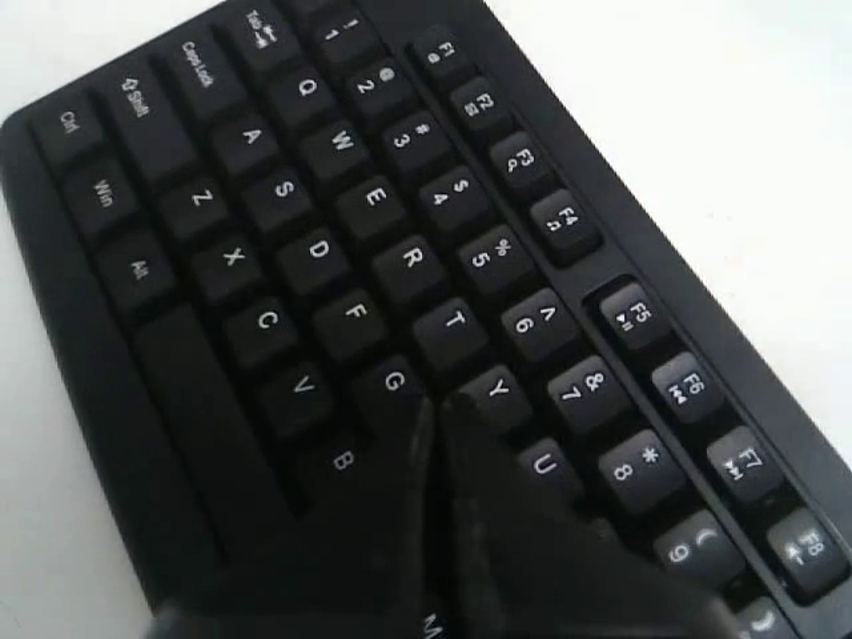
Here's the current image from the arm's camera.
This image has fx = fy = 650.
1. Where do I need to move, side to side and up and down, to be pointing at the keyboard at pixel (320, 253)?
2.7 cm left, then 2.6 cm up
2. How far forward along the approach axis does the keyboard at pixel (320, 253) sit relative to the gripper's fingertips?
approx. 5.4 cm
